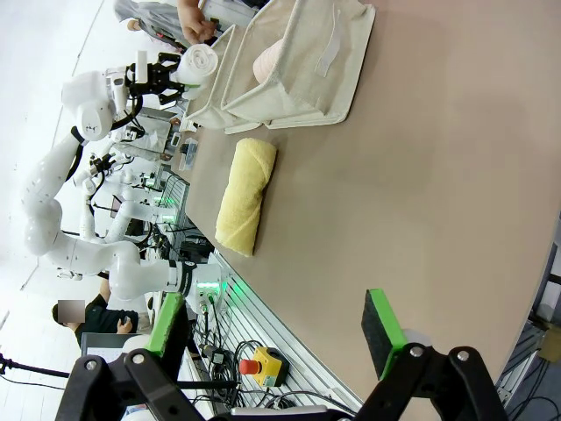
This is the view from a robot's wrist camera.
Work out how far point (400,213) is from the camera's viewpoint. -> approximately 13.3 inches
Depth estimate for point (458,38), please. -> approximately 11.2 inches
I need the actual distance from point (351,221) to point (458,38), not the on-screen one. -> approximately 10.5 inches
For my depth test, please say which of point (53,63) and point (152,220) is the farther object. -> point (53,63)
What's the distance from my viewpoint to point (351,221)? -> approximately 15.9 inches
